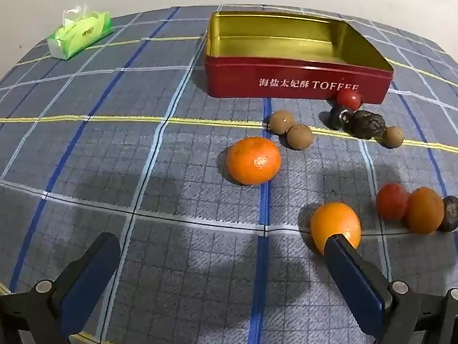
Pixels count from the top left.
**Cutting the print down the middle and keeping only the left piece, would you still have most of the green tissue pack?**
yes

**Packing a shelf left to right in the order shown in the photo, does the green tissue pack go in before or after the orange at pixel 254,159?**
before

**After exchanging the positions of the green tissue pack and the orange at pixel 254,159, would the camera see the orange at pixel 254,159 as the more distant of the two?**
yes

**If y increases upward from the bottom of the image, is the y of the orange at pixel 254,159 minus the y of the green tissue pack positive or negative?**
negative

